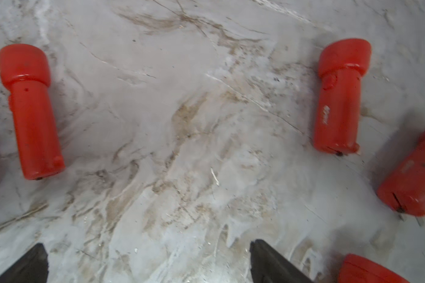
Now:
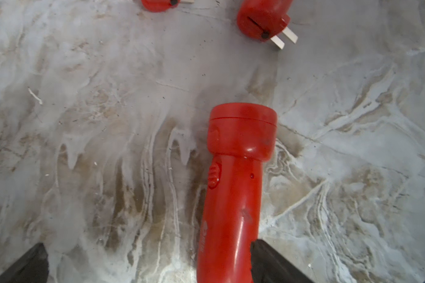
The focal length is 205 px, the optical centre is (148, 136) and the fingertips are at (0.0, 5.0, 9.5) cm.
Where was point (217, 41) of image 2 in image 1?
[356, 192]
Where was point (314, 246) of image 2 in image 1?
out of view
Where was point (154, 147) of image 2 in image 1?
[292, 257]
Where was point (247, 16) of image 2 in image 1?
[392, 192]
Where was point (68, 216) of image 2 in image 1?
out of view
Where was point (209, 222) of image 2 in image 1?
out of view
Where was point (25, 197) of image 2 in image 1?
[189, 254]
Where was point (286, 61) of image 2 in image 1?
[404, 231]
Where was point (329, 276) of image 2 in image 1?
out of view
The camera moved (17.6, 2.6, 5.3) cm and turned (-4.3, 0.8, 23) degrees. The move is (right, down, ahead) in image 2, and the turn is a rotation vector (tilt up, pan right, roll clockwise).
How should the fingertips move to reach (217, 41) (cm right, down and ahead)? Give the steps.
Same point in image 1: (356, 192)
Lens distortion: small
Corrected for the turn = (356, 192) rotated by (4.3, -0.8, -23) degrees = (352, 92)
Parallax in x = 352 - 217 = 135 px
Pixels from centre = 352 - 148 = 204 px
Depth = (focal length * move right - pixels from centre * move ahead) / parallax = (205 * 17.6 - 204 * 5.3) / 135 = (3608 - 1081.2) / 135 = 2526.8 / 135 = 18.7 cm
Right of the camera ≈ 6.3 cm
Down from the camera ≈ -8.2 cm
From the fingertips = (right, down, depth) - fingertips = (6.3, -8.2, 18.7) - (0.0, 5.0, 9.5) = (6.3, -13.2, 9.2) cm
If I closed now, would that point be between the fingertips? no
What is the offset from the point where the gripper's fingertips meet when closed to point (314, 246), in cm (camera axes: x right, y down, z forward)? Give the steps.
Same point in image 1: out of view, so can't triangulate
Depth by eye ≈ 16.3 cm
Right of the camera ≈ 13.3 cm
Down from the camera ≈ 8.2 cm
From the fingertips = (right, down, depth) - fingertips = (13.3, 8.2, 16.3) - (0.0, 5.0, 9.5) = (13.3, 3.2, 6.8) cm
If I closed now, would that point be between the fingertips? no
